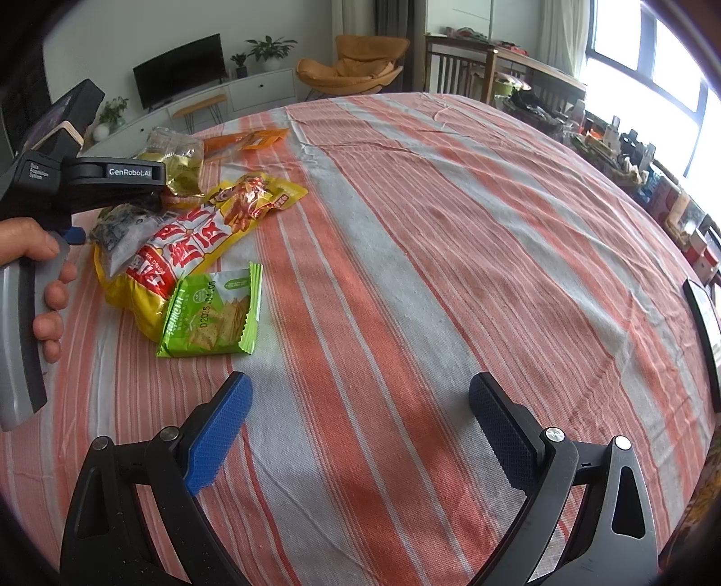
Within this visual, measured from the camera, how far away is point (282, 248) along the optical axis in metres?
0.17

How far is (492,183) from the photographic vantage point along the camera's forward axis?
0.21 meters

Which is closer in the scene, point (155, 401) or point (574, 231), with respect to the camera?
point (155, 401)

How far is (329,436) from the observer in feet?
0.33

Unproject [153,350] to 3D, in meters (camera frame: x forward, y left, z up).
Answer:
(0.124, 0.115, -0.030)

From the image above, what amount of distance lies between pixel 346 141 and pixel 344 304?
22.0 centimetres

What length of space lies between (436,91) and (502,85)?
678 millimetres

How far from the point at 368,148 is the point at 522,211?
0.16 meters

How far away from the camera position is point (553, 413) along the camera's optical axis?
99mm

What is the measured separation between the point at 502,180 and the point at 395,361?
0.21 meters

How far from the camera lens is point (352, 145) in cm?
26.1

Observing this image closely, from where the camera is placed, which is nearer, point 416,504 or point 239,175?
point 416,504

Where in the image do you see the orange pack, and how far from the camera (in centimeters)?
(253, 140), 27.2 centimeters

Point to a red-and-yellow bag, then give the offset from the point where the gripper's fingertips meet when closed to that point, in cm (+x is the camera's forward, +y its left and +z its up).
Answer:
(189,244), offset (2.1, 10.7, 7.0)

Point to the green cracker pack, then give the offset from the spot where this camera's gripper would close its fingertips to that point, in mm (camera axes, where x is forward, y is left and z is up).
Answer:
(212, 311), offset (-1, 75, 29)

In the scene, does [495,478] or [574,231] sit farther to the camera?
[574,231]

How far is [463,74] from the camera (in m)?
1.39

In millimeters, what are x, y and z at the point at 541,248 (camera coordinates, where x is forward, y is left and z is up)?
(165, -132, 35)

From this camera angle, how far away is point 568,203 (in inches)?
8.15

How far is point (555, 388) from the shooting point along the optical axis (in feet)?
0.35
